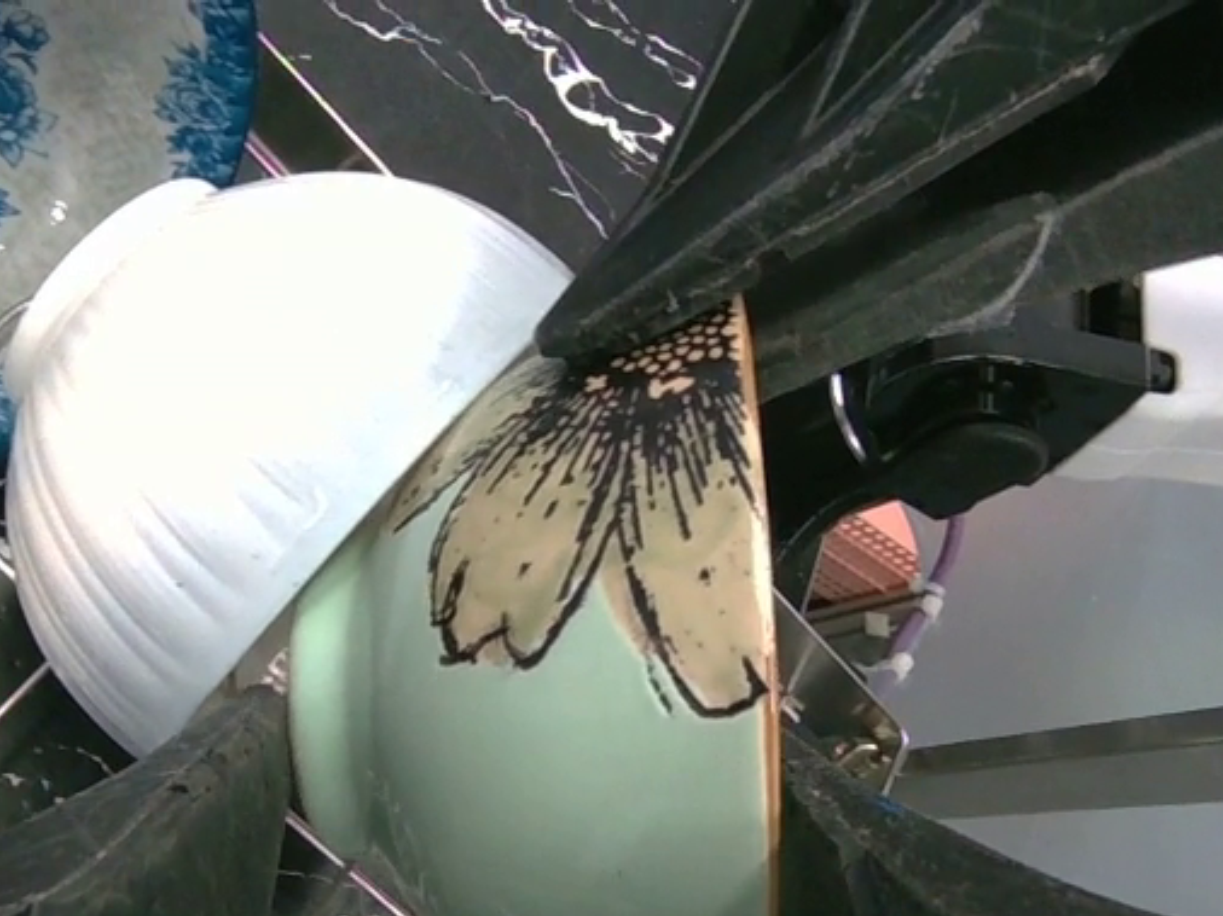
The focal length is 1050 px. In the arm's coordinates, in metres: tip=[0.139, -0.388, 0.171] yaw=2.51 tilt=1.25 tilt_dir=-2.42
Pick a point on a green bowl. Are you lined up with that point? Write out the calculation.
Green bowl: at (537, 627)
Going straight down, the gripper lands at: (182, 805)
Error right in the image ≈ -0.018 m, ignoring height (the point only appears right of the landing spot because of the viewpoint)
Error up in the image ≈ 0.002 m
Image right, in the arm's axes = (cos(yaw), sin(yaw)) = (cos(2.51), sin(2.51)) = (-0.807, 0.590)
Image up, in the arm's axes = (-sin(yaw), cos(yaw)) = (-0.590, -0.807)
Move = error right × image right + error up × image up = -0.018 × (-0.807, 0.590) + 0.002 × (-0.590, -0.807) = (0.013, -0.012) m
New position = tip + move = (0.139, -0.388) + (0.013, -0.012) = (0.152, -0.400) m
Length of the move = √(0.013² + (-0.012)²) = 0.018 m
Lined up (within 0.02 m)? 0.018 < 0.02, so yes
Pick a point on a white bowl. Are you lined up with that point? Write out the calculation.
White bowl: at (267, 332)
Going straight down, the gripper lands at: (182, 805)
Error right in the image ≈ -0.036 m, ignoring height (the point only appears right of the landing spot because of the viewpoint)
Error up in the image ≈ 0.053 m
Image right, in the arm's axes = (cos(yaw), sin(yaw)) = (cos(2.51), sin(2.51)) = (-0.807, 0.590)
Image up, in the arm's axes = (-sin(yaw), cos(yaw)) = (-0.590, -0.807)
Move = error right × image right + error up × image up = -0.036 × (-0.807, 0.590) + 0.053 × (-0.590, -0.807) = (-0.002, -0.064) m
New position = tip + move = (0.139, -0.388) + (-0.002, -0.064) = (0.137, -0.452) m
Length of the move = √((-0.002)² + (-0.064)²) = 0.064 m
Lined up (within 0.02 m)? 0.064 ≥ 0.02, so no
